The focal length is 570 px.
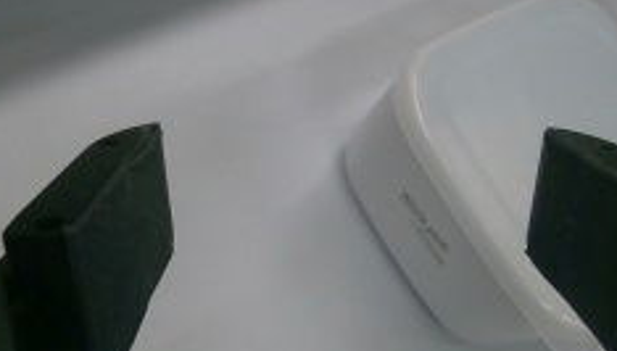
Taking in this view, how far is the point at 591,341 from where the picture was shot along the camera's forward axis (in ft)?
0.549

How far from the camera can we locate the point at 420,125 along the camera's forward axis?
0.179m

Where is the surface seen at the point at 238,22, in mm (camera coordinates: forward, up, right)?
(249, 66, -30)

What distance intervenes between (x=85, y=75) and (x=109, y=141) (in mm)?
130

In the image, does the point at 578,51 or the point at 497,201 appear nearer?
the point at 497,201

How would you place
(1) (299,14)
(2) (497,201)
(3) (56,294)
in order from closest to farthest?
1. (3) (56,294)
2. (2) (497,201)
3. (1) (299,14)

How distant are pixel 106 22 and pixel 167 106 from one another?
4.2cm

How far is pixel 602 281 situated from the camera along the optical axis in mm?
90

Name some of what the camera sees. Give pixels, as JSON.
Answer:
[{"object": "container", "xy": [531, 157]}]

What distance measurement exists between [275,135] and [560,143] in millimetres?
146

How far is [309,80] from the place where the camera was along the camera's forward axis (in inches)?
9.85

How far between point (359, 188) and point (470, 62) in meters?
0.063

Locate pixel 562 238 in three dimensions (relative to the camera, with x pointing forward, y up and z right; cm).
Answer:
(9.9, -1.1, 4.5)

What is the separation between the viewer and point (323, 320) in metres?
0.210

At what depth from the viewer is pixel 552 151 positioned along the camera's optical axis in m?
0.101

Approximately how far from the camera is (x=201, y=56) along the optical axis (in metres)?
0.235

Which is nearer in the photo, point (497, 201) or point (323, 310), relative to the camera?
point (497, 201)

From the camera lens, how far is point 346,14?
10.75 inches
